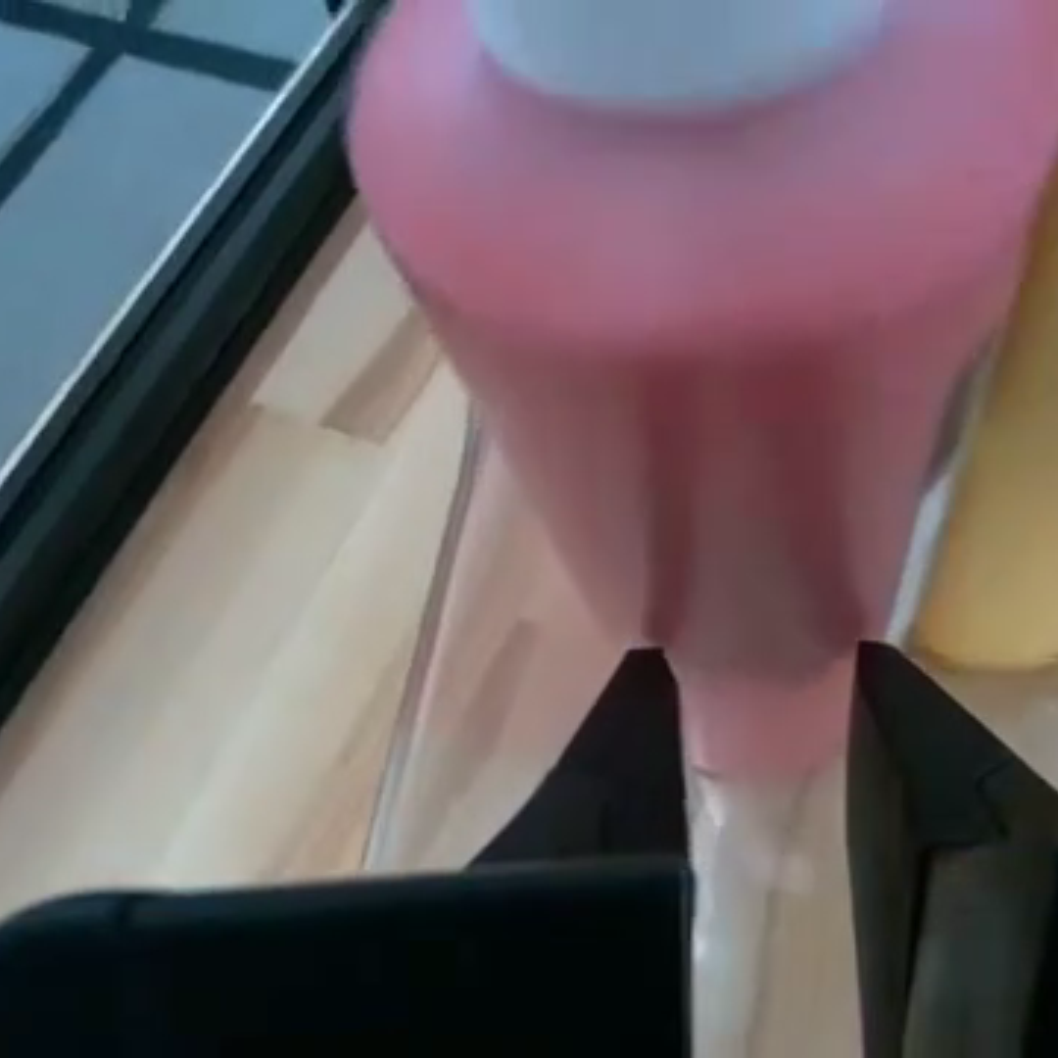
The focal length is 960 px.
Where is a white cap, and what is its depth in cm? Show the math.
Position in the image: (615, 54)
Edges: (492, 55), (850, 55)
Span in the image = 850 - 492 = 358 px
Actual span ≈ 2.1 cm
Distance = focal length × actual span / span in the image = 960 × 2.1 / 358 = 5.6 cm
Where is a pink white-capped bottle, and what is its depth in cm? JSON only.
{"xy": [697, 189], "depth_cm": 5.6}
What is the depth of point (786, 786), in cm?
17.7
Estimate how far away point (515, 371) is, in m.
0.066
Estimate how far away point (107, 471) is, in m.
0.214
